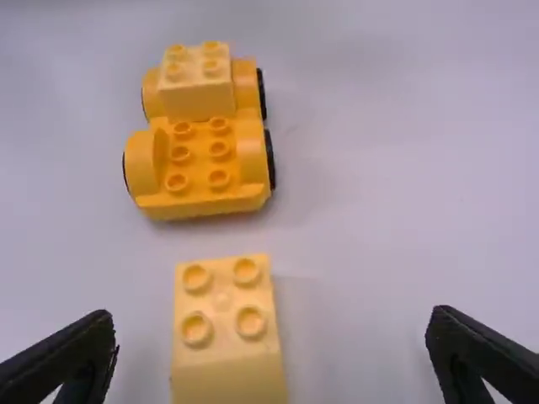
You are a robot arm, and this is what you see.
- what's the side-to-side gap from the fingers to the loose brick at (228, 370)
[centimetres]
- 1.2 cm left
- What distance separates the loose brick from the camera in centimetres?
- 9.1 cm
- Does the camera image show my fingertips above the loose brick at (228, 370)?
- yes
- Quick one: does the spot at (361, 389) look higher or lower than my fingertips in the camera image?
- lower
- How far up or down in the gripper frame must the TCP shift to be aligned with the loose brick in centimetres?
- 0.8 cm down
